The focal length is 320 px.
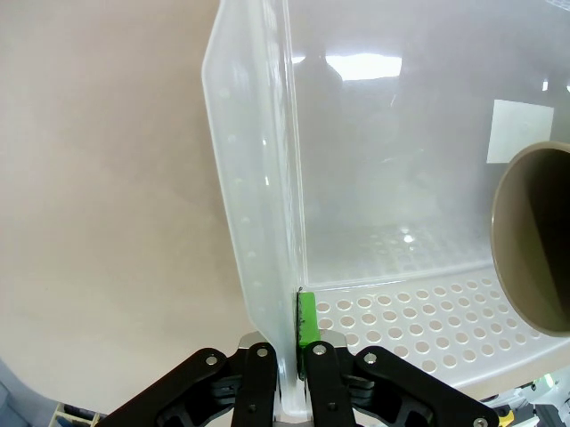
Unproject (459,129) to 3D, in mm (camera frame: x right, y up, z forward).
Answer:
(92, 46, 148)

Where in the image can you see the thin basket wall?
(259, 205)

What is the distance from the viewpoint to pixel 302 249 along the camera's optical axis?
0.627 feet

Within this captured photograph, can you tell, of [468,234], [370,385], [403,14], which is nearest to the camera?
[370,385]

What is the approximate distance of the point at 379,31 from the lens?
12.3 centimetres

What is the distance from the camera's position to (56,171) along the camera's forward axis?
156 mm

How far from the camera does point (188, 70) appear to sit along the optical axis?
132mm

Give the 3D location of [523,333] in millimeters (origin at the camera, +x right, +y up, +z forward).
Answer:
(139, -67, 142)

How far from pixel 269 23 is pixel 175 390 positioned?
5.52 inches

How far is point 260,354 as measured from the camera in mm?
99

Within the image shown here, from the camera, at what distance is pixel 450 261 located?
0.190 metres

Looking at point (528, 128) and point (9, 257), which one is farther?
point (9, 257)

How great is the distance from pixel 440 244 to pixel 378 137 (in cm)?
8.2

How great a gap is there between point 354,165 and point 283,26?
0.246 feet

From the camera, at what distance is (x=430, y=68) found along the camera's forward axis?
13.3 centimetres

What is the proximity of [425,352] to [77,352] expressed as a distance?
0.292 metres

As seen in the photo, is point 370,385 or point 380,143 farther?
point 380,143

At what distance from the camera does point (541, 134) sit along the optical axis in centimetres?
14.7

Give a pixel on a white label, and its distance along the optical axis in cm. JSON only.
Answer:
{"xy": [521, 132], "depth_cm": 14.8}
